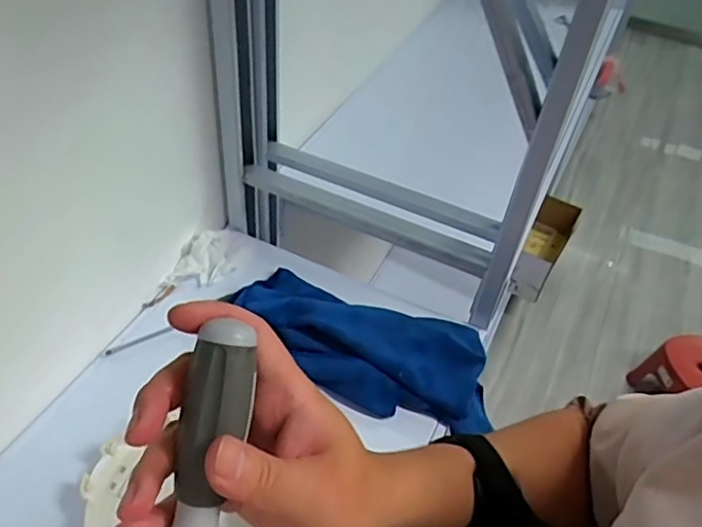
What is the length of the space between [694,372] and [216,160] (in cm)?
167.1

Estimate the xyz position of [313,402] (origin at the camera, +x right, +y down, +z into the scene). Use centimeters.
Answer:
(-1.8, 6.8, 29.6)

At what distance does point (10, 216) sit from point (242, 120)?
0.31m

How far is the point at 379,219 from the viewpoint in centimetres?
82.4

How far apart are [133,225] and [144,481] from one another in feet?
1.80

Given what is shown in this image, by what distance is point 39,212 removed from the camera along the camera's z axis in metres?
0.69

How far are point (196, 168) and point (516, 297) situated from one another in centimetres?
145.1

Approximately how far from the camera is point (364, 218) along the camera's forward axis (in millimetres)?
825

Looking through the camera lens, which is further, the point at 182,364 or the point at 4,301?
the point at 4,301

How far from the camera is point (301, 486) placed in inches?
10.62

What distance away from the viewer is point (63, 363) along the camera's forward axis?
0.74 m

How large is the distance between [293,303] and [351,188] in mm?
209

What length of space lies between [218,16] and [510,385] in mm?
1679

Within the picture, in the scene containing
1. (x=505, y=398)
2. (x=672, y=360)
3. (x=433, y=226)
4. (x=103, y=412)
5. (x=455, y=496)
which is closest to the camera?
(x=455, y=496)

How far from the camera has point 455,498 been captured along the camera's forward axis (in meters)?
0.36

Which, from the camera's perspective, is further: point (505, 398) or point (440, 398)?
point (505, 398)

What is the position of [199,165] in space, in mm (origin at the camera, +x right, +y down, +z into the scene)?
(-205, -133, 826)

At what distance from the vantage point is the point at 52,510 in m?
0.60

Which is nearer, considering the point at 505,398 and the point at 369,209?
the point at 369,209

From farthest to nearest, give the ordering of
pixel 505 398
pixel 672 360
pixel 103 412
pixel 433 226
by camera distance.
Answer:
pixel 505 398, pixel 672 360, pixel 433 226, pixel 103 412

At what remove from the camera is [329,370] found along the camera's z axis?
700mm

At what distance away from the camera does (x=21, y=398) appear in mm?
720

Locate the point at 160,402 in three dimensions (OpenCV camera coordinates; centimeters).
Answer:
(-8.5, 6.2, 27.2)
